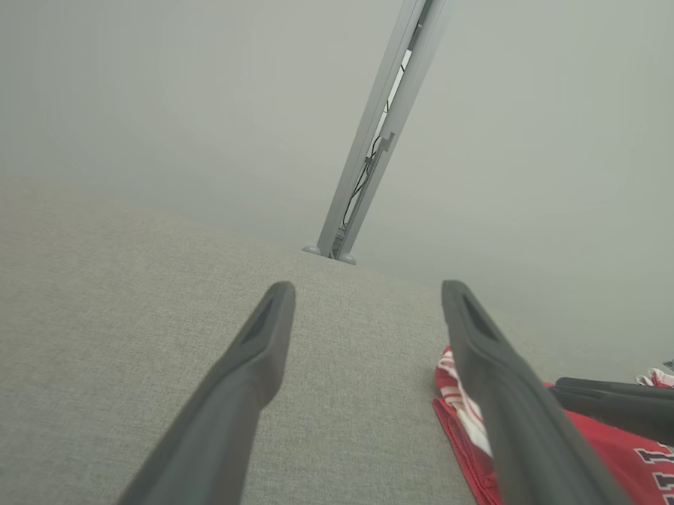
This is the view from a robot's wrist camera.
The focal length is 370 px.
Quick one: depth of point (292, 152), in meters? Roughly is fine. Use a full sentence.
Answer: The z-distance from the camera to point (292, 152) is 0.65 m.
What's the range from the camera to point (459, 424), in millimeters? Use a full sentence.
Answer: From where the picture was taken, point (459, 424) is about 260 mm away.
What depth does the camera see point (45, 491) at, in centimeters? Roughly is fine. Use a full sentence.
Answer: Along the camera's viewing axis, point (45, 491) is 17 cm out.
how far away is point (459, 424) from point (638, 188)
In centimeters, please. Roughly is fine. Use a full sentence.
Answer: As the crow flies, point (638, 188) to point (459, 424) is 71 cm.
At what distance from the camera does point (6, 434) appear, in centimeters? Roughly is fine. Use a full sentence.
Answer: In this image, the depth of point (6, 434) is roughly 18 cm.
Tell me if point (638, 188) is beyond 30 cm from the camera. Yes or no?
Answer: yes
